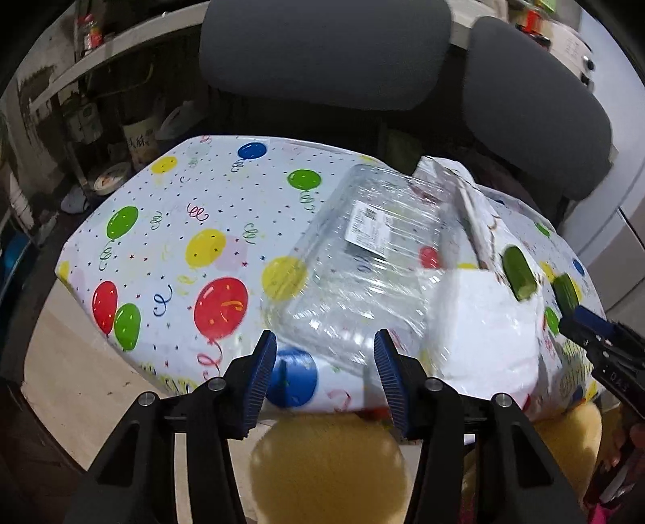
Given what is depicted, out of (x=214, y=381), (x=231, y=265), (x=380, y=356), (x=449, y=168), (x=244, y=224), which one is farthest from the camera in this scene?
(x=449, y=168)

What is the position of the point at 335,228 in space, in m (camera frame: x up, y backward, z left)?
(0.046, -0.240, -0.010)

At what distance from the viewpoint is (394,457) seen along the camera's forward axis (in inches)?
6.00

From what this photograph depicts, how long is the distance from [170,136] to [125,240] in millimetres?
666

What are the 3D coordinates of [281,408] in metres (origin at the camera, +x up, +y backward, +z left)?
(-0.093, -0.154, 0.031)

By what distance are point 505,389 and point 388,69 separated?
1.344 feet

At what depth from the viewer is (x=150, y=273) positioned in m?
0.185

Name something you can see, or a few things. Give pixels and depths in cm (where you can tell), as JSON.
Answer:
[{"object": "clear plastic clamshell box", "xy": [363, 258]}, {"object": "tape roll", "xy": [109, 177]}, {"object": "balloon-print table", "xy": [169, 242], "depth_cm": 20.7}]

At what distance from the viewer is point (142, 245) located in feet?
0.655

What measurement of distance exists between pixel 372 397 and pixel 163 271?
201 millimetres

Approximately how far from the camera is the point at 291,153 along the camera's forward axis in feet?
1.118

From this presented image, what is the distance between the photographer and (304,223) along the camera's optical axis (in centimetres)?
24.2

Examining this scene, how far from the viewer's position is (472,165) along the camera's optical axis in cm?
63.2

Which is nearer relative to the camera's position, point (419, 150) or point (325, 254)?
point (325, 254)

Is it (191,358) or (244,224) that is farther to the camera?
(244,224)

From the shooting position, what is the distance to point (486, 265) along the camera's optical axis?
222 mm

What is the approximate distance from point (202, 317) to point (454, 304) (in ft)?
0.674

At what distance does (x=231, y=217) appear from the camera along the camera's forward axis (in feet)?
0.781
